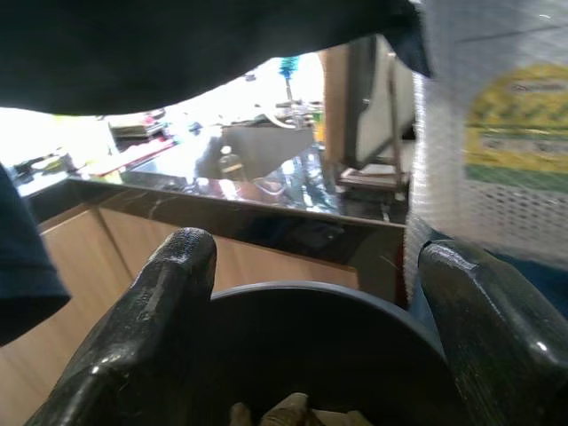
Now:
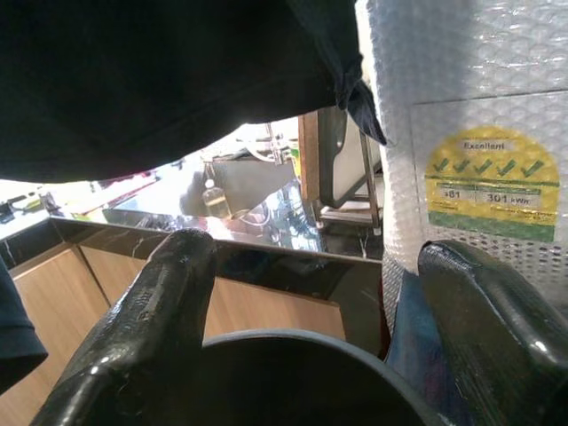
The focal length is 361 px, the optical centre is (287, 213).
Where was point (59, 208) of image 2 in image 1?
[77, 169]
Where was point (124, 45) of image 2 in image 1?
out of view
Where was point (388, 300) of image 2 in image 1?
[408, 264]
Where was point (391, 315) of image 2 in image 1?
[410, 281]
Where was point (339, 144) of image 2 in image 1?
[366, 100]
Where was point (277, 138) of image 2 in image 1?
[297, 103]
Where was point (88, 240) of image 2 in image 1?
[106, 202]
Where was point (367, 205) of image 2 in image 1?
[392, 169]
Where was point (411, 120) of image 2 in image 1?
[454, 60]
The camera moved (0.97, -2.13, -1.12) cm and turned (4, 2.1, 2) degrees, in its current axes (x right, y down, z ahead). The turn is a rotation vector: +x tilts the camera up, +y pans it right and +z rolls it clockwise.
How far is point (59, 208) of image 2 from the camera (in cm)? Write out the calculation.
In image 1: (77, 169)
Lens distortion: small
With the camera's turn undone = (77, 169) rotated by (-4, -2.1, -2) degrees = (59, 201)
Parallax in y = 201 − 208 = -7 px, too small to triangulate
Estimated depth ≈ 119.0 cm
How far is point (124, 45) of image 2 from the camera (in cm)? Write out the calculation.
In image 1: out of view, so can't triangulate
Estimated depth ≈ 15.5 cm
